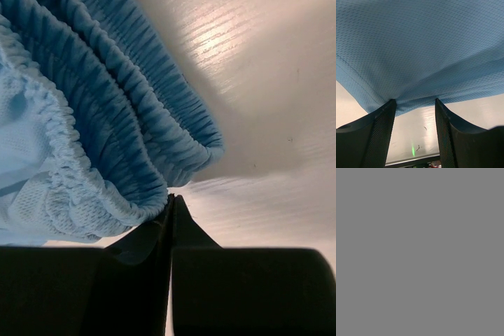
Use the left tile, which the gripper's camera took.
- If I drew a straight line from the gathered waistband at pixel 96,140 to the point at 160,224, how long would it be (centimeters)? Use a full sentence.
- A straight line from the gathered waistband at pixel 96,140 to the point at 160,224 would be 5.4 centimeters long.
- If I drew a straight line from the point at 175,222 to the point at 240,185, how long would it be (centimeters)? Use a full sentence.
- A straight line from the point at 175,222 to the point at 240,185 would be 5.7 centimeters long.
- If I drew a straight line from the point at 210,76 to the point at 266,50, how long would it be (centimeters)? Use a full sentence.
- A straight line from the point at 210,76 to the point at 266,50 would be 2.6 centimeters long.
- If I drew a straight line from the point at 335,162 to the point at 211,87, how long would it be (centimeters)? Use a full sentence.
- A straight line from the point at 335,162 to the point at 211,87 would be 6.7 centimeters long.
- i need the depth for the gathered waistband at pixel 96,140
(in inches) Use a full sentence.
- Looking through the camera, the gathered waistband at pixel 96,140 is about 5.1 inches away.
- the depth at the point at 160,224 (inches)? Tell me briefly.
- The point at 160,224 sits 4.0 inches from the camera.
